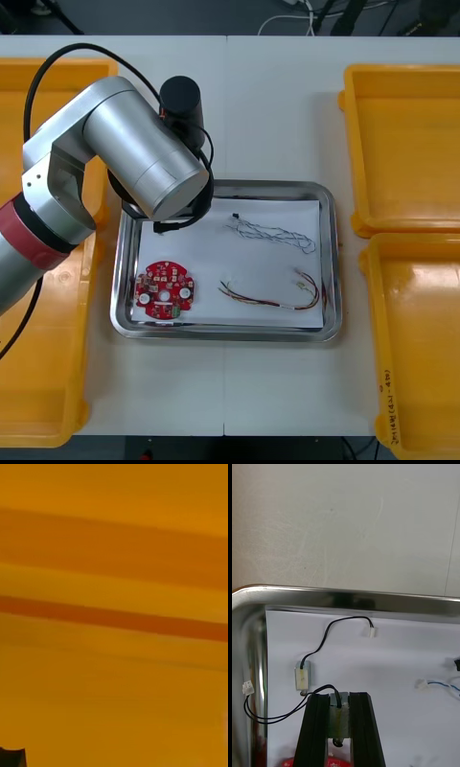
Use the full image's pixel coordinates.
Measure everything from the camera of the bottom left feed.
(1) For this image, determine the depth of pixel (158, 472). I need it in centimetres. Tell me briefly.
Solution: Pixel (158, 472) is at a depth of 23 centimetres.
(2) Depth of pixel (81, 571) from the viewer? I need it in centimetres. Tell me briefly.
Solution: The camera sees pixel (81, 571) at a depth of 19 centimetres.
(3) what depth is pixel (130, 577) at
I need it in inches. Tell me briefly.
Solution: From the viewpoint of this photo, pixel (130, 577) is 8 inches away.
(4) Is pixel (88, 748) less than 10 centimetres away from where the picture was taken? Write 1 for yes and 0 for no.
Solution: 0
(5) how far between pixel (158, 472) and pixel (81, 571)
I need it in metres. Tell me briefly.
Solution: The direct distance between pixel (158, 472) and pixel (81, 571) works out to 0.08 metres.
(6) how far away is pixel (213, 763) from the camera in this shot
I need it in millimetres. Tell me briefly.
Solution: The distance between the lens and pixel (213, 763) is 319 millimetres.
